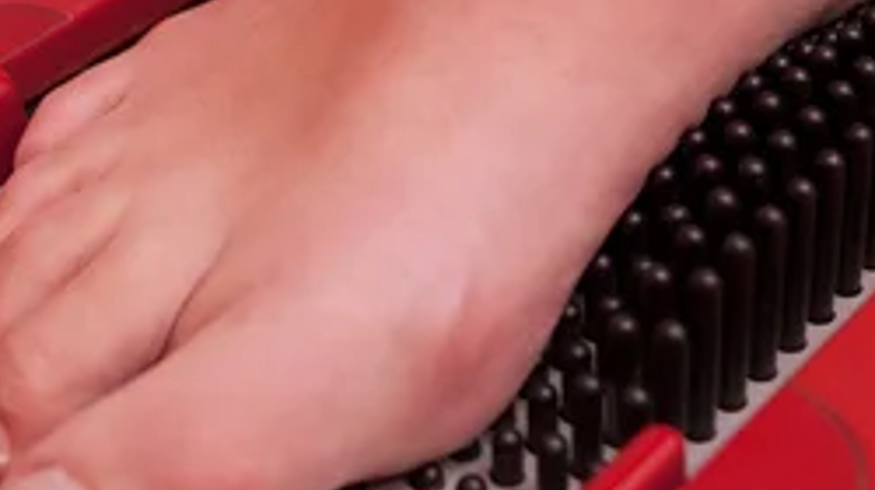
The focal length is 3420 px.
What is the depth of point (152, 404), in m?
0.536
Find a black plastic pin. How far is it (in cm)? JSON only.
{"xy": [736, 320], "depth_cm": 55.5}
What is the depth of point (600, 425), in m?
0.550
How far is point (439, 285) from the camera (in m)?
0.551
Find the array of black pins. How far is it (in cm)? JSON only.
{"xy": [778, 208], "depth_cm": 56.6}
